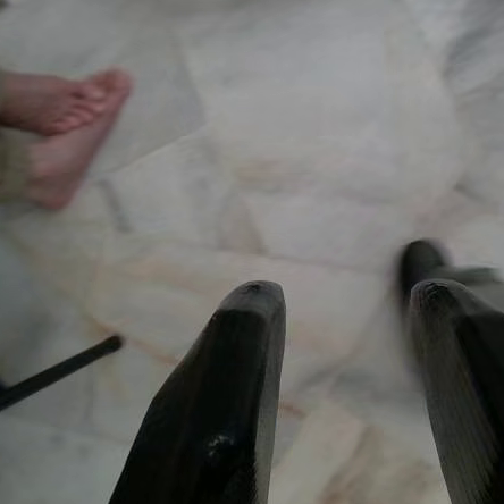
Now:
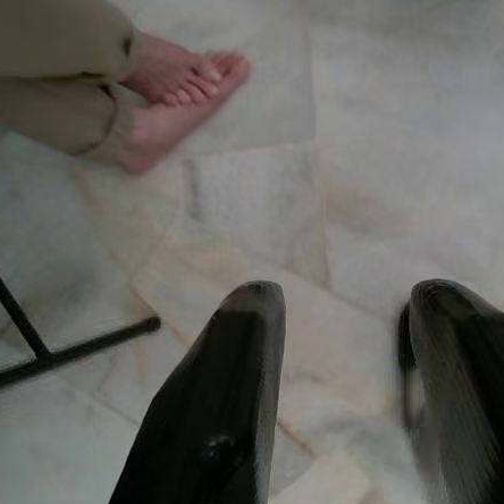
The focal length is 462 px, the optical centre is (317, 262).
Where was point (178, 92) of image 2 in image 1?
[67, 118]
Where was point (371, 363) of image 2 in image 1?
[324, 309]
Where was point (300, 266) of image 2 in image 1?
[231, 242]
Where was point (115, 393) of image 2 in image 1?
[103, 425]
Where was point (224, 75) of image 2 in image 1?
[107, 92]
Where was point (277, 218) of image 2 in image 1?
[197, 205]
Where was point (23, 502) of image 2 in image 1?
out of view
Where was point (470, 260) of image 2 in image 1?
[382, 182]
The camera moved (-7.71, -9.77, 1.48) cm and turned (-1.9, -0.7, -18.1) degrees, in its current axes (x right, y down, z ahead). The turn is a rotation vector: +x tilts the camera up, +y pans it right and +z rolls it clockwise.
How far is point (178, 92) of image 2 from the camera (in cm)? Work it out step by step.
Match in image 1: (67, 118)
Lens distortion: small
Without the rotation = (67, 118) rotated by (1.9, 0.7, 18.1) degrees = (131, 32)
Parallax in y = 32 - 92 = -60 px
Pixels from centre = 32 - 262 = -230 px
Depth = (focal length * move down - pixels from centre * move ahead) / parallax = (462 * (-9.77) - (-230) * 1.48) / (-60) = (-4513.74 - (-340.4)) / (-60) = -4173.34 / (-60) = 69.6 cm
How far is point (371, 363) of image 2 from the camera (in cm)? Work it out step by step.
Match in image 1: (324, 309)
Lens distortion: small
Without the rotation = (324, 309) rotated by (1.9, 0.7, 18.1) degrees = (317, 295)
Parallax in y = 295 - 363 = -68 px
Pixels from centre = 295 - 262 = 33 px
Depth = (focal length * move down - pixels from centre * move ahead) / parallax = (462 * (-9.77) - 33 * 1.48) / (-68) = (-4513.74 - 48.84) / (-68) = -4562.58 / (-68) = 67.1 cm
